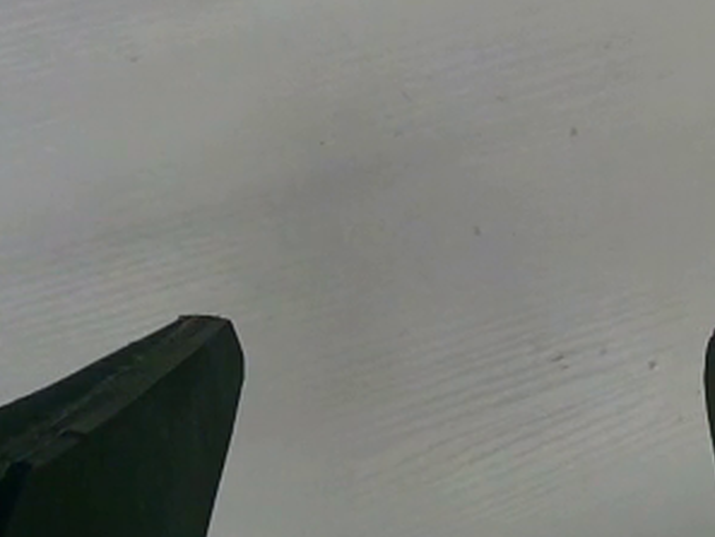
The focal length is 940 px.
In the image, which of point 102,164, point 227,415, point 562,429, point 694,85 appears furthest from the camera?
point 562,429

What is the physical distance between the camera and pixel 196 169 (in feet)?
0.780

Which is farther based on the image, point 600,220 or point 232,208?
point 600,220

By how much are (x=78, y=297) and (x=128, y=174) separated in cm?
3.4

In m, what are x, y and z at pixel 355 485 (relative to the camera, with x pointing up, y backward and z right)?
(-0.065, -0.287, 0.000)

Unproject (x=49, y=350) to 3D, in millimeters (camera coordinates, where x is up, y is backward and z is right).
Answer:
(-20, -248, -75)

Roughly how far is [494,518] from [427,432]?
0.044 meters

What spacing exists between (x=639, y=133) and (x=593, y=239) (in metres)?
0.034

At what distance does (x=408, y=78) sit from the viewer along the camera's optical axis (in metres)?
0.241

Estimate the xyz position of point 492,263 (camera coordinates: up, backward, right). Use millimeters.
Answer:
(1, -269, 39)

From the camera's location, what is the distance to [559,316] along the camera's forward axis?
281 millimetres

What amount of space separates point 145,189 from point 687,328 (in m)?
0.173

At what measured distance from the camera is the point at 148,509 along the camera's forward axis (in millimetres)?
120

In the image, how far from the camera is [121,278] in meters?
0.245

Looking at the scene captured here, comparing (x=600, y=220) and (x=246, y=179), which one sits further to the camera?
(x=600, y=220)

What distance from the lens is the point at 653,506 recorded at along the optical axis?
323 mm

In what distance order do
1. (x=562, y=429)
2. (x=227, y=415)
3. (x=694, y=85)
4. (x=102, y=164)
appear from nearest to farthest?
(x=227, y=415) → (x=102, y=164) → (x=694, y=85) → (x=562, y=429)

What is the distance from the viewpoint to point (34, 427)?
10.2cm

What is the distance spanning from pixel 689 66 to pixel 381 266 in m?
0.105

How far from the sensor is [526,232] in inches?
10.51

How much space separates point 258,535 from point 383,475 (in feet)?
0.131

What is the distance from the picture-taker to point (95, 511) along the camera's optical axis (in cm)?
10.5

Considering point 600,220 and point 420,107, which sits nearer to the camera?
point 420,107
